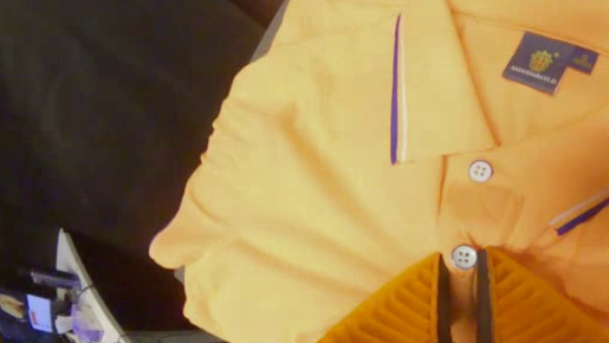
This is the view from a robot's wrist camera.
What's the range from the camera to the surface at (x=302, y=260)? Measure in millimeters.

177 mm

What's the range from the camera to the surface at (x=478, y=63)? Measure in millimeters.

154 mm

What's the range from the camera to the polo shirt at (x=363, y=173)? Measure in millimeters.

174 mm

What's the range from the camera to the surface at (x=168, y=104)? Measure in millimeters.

922 mm

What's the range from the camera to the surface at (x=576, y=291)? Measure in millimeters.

108 mm

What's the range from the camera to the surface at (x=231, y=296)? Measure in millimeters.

208 mm

